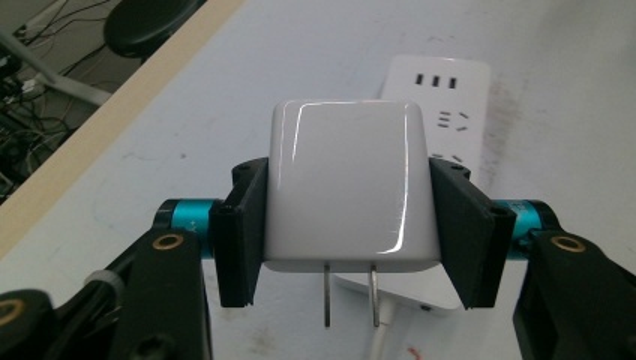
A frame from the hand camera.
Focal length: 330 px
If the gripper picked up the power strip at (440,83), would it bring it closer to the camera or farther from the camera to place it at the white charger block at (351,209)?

closer

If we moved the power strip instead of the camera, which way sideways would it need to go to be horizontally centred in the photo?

left

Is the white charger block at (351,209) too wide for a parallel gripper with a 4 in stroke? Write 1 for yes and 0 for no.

0

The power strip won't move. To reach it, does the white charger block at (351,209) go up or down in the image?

up

